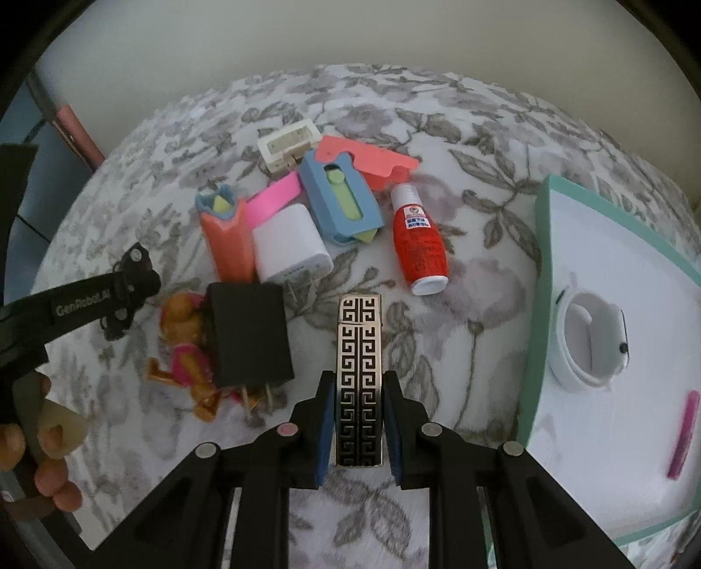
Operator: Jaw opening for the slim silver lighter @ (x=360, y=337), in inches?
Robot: 0.8
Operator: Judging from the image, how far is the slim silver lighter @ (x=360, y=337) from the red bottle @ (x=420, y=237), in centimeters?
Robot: 6.5
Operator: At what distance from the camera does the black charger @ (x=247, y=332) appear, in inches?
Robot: 4.7
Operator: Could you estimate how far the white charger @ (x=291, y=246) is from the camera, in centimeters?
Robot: 14.2
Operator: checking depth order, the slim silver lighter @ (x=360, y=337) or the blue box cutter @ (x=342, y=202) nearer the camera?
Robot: slim silver lighter
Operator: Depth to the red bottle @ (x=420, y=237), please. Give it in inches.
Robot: 5.6
